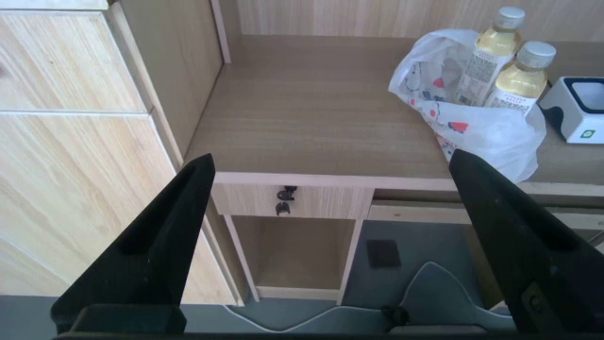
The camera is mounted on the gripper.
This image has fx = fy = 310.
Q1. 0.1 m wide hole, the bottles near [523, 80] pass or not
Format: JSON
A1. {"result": true}

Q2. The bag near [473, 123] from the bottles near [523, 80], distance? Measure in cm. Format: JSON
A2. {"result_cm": 8.3}

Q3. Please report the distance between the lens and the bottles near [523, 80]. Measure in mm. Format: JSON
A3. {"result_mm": 413}

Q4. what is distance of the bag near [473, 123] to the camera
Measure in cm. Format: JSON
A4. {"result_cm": 42.8}

